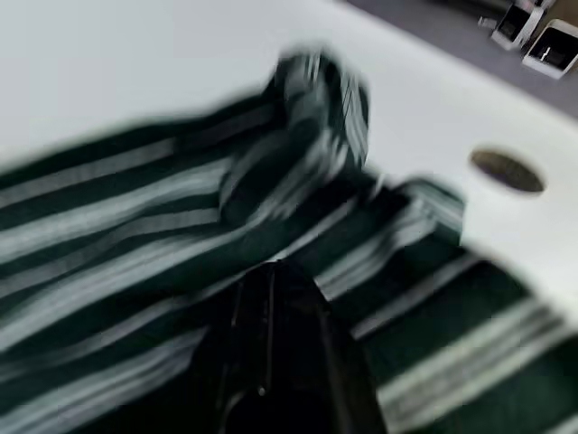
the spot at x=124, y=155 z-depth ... 14.9 cm
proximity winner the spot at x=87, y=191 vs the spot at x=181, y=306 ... the spot at x=181, y=306
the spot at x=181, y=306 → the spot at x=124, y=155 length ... 10.0 cm
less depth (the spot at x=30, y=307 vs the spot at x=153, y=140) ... the spot at x=30, y=307
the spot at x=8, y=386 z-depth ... 10.1 cm
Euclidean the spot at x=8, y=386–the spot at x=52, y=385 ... 1.9 cm
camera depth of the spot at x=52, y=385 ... 10.1 cm
